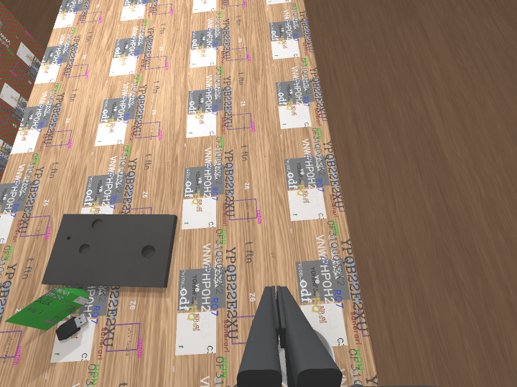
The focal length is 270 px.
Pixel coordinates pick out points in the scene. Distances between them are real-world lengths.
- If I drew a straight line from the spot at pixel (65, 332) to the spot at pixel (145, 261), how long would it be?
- 4.8 inches
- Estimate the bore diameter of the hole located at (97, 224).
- 0.7 inches
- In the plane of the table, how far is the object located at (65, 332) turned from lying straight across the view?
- 34°
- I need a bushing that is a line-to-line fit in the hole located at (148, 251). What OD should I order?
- 0.7 inches
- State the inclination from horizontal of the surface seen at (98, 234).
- 0°
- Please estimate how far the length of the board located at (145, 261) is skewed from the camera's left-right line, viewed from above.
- 2°
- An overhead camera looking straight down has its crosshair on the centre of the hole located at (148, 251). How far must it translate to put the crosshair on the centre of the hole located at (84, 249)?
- 3.5 inches
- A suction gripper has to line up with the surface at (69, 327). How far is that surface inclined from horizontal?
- 0°
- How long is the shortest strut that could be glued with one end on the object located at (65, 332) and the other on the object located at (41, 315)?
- 0.3 inches
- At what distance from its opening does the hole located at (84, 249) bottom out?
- 0.2 inches
